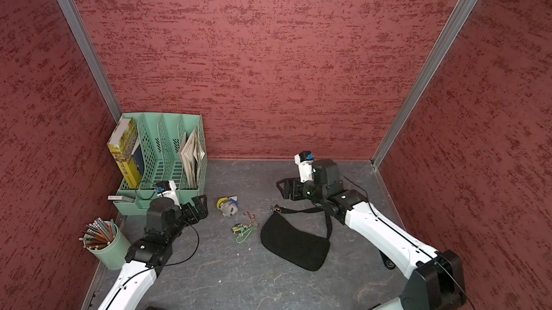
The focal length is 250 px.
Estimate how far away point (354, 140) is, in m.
1.18
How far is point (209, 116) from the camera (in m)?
1.07
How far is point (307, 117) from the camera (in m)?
1.08
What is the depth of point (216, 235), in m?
0.97
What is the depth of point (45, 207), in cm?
69.1
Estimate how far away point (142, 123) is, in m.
1.02
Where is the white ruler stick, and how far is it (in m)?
(110, 197), 0.869 m
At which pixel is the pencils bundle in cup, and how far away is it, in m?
(98, 234), 0.827 m
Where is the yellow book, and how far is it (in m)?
(122, 142), 0.933 m
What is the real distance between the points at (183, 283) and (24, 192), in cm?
52.5
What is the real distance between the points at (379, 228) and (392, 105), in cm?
73.9
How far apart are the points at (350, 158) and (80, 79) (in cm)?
119.1
